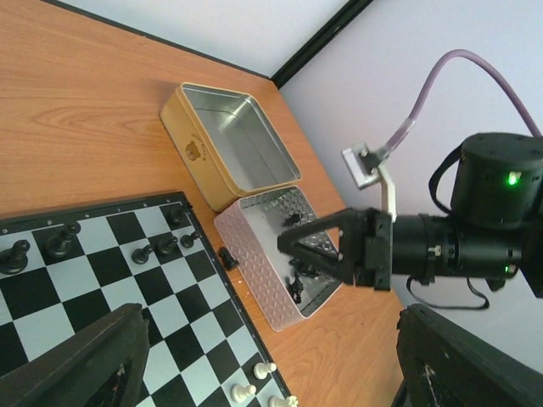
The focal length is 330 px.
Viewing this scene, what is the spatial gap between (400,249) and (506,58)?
599 millimetres

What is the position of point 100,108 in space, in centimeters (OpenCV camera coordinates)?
(-20.6, -11.8, 40.3)

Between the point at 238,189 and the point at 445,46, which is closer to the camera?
the point at 238,189

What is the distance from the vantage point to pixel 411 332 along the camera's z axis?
0.245 feet

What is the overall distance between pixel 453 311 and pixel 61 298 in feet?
2.516

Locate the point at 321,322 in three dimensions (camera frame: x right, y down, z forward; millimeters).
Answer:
(78, 176, 494)

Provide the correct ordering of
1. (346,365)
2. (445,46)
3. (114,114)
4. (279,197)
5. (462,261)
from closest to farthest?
(462,261), (114,114), (346,365), (279,197), (445,46)

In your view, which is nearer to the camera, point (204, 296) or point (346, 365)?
point (204, 296)

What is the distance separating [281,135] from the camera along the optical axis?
0.728 metres

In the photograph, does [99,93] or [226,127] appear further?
[226,127]

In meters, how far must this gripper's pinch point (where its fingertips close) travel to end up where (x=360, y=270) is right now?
0.206

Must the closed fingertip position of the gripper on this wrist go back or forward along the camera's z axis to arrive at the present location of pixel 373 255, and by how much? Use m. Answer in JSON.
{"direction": "forward", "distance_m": 0.174}

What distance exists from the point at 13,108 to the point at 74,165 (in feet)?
0.253

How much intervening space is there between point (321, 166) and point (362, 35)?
1.084ft

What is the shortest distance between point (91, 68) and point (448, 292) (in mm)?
798

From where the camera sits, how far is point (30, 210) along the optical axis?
11.24 inches

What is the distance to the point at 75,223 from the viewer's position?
0.250 metres

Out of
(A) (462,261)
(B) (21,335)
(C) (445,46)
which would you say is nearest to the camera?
(B) (21,335)

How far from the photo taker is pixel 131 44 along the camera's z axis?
0.512m

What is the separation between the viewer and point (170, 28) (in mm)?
610

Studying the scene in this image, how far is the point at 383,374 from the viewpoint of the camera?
0.536m

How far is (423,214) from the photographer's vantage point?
301mm

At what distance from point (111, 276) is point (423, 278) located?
10.84 inches

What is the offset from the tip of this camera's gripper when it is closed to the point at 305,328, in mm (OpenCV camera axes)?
(50, 139, 367)

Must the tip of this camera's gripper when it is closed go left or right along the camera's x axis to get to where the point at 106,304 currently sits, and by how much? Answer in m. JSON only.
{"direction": "left", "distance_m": 0.137}

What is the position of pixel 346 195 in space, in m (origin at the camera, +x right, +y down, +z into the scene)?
(0.198, -0.023, 0.848)

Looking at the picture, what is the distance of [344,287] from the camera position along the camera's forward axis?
58.9cm
